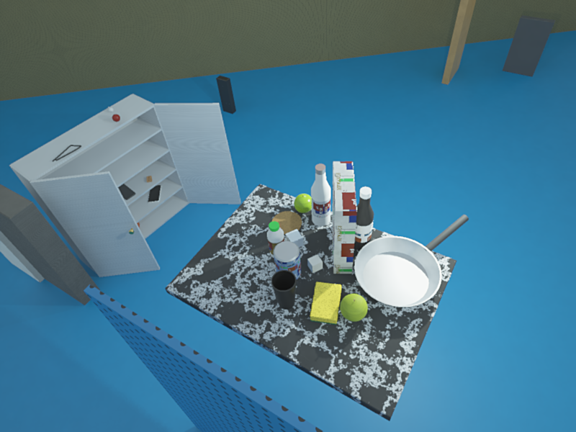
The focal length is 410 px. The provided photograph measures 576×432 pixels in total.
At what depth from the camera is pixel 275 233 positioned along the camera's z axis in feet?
3.95

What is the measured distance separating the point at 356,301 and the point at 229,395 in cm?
40.2

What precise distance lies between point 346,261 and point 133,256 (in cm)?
153.6

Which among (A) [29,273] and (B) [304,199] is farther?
(A) [29,273]

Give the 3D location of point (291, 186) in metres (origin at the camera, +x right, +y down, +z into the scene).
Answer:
(0.027, -0.199, 2.817)

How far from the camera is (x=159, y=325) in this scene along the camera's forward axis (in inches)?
85.99

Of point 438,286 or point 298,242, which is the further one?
point 298,242

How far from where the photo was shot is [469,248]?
2.38 metres

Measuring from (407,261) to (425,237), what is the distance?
4.266 ft

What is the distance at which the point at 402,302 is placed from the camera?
1.15 meters

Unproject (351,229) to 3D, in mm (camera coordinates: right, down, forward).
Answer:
(164, 35, 1072)

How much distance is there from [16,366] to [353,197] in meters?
2.03

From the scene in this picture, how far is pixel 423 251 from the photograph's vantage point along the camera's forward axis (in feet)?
3.99

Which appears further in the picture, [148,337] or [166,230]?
[166,230]

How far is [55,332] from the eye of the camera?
2201 mm

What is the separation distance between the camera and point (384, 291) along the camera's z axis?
1172mm

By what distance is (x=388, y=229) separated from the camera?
2.51m
